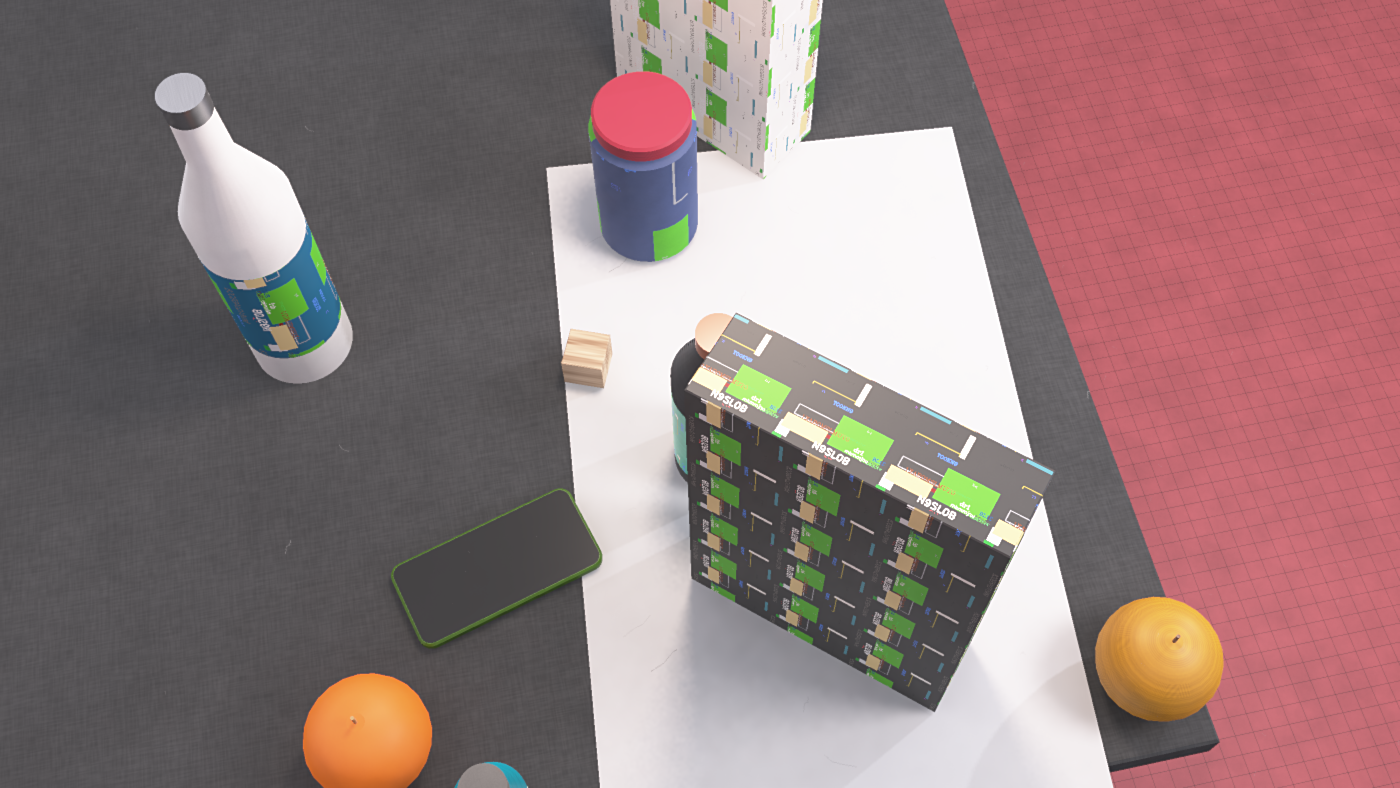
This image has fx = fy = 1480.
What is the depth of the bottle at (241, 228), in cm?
95.6
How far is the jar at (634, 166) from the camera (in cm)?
109.2
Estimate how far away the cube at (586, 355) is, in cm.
111.7
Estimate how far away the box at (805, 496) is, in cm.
82.8
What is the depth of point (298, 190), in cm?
121.9
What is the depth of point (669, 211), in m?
1.123
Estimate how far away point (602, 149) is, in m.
1.074
